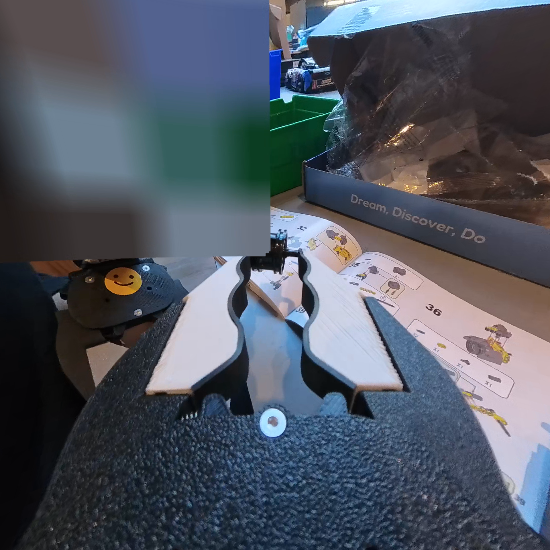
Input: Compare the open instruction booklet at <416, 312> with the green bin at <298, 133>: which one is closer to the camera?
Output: the open instruction booklet
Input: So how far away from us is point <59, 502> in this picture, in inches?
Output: 1.7 inches
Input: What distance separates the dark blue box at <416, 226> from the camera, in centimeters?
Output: 26.6 centimeters
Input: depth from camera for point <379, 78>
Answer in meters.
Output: 0.257 meters
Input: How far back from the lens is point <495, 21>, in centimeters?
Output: 18.9 centimeters
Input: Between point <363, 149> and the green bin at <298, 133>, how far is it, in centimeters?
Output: 10.6 centimeters
